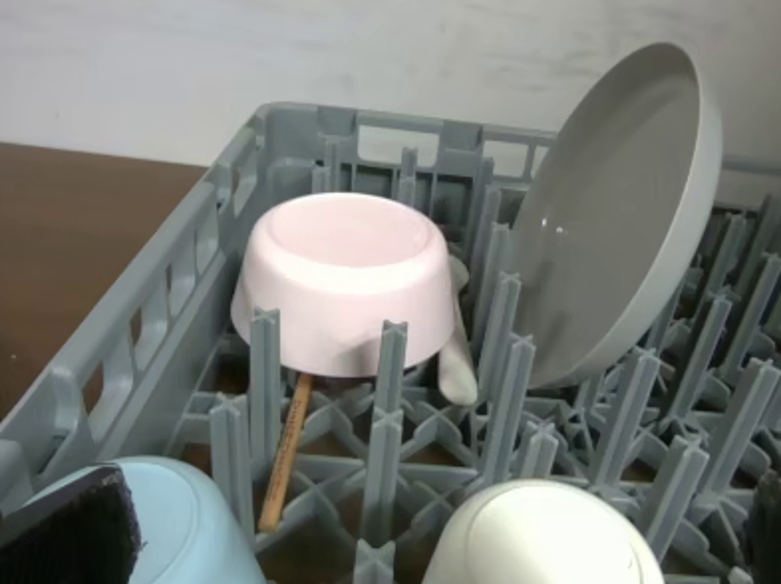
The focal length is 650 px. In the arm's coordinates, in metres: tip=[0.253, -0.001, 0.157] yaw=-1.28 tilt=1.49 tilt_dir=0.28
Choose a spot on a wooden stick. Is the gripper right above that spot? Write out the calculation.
Wooden stick: pixel (283, 449)
Going straight down, the gripper lands: below the picture
Error right in the picture ≈ -0.055 m
Error up in the picture ≈ 0.146 m
Picture right, in the arm's axes = (cos(yaw), sin(yaw)) = (cos(-1.28), sin(-1.28)) = (0.287, -0.958)
Picture up, in the arm's axes = (-sin(yaw), cos(yaw)) = (0.958, 0.287)
Move = error right · picture right + error up · picture up = -0.055 · (0.287, -0.958) + 0.146 · (0.958, 0.287) = (0.124, 0.095) m
New position = tip + move = (0.253, -0.001) + (0.124, 0.095) = (0.377, 0.094) m
Length of the move = √(0.124² + 0.095²) = 0.156 m
Lined up (within 0.02 m)? 0.156 ≥ 0.02, so no
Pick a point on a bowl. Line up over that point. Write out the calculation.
Bowl: pixel (350, 279)
Going straight down, the gripper lands: below the picture
Error right in the picture ≈ -0.035 m
Error up in the picture ≈ 0.194 m
Picture right, in the arm's axes = (cos(yaw), sin(yaw)) = (cos(-1.28), sin(-1.28)) = (0.287, -0.958)
Picture up, in the arm's axes = (-sin(yaw), cos(yaw)) = (0.958, 0.287)
Move = error right · picture right + error up · picture up = -0.035 · (0.287, -0.958) + 0.194 · (0.958, 0.287) = (0.176, 0.089) m
New position = tip + move = (0.253, -0.001) + (0.176, 0.089) = (0.429, 0.088) m
Length of the move = √(0.176² + 0.089²) = 0.197 m
Lined up to begin with (within 0.02 m)? 0.197 ≥ 0.02, so no
